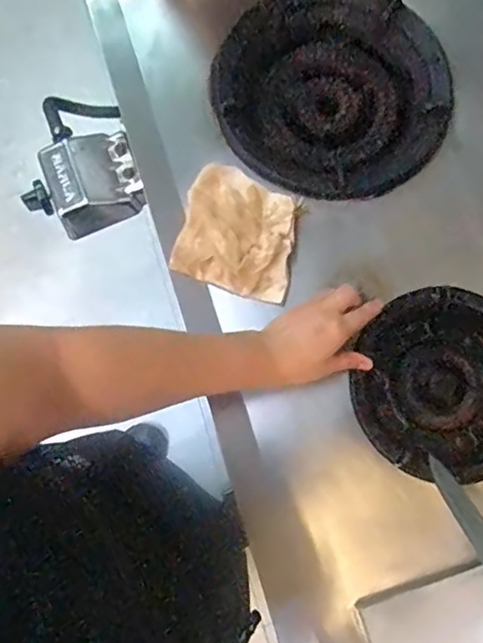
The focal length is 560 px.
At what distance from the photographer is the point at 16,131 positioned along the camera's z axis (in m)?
1.571

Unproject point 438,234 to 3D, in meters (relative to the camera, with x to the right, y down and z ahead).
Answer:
(0.257, -0.114, 0.725)

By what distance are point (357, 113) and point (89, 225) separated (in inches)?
14.31

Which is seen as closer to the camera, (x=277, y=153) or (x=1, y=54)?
(x=277, y=153)

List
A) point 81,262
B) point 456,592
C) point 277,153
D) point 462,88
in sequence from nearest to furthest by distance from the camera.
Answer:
point 456,592 → point 277,153 → point 462,88 → point 81,262

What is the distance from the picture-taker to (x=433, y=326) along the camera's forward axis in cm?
62.1

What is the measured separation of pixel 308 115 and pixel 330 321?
1.003 feet

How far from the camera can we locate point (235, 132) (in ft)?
2.190

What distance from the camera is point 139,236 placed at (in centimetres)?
150.4

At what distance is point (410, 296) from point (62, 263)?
3.749 ft

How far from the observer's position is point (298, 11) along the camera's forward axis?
0.710 metres

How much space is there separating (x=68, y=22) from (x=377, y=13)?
1149 millimetres

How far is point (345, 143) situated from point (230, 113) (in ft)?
0.479

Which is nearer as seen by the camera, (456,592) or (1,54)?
(456,592)

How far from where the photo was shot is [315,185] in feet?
2.166

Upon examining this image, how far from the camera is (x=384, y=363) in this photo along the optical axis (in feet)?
2.037

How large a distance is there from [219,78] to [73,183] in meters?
0.217

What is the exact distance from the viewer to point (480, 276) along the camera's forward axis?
716 millimetres

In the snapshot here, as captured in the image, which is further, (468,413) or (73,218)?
(73,218)

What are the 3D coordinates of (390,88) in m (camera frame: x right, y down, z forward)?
(0.186, -0.290, 0.693)

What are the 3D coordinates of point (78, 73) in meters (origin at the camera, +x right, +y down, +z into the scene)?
(-0.450, -0.687, 1.567)

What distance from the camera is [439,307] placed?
2.032 ft

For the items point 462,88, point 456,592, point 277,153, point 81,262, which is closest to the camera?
point 456,592
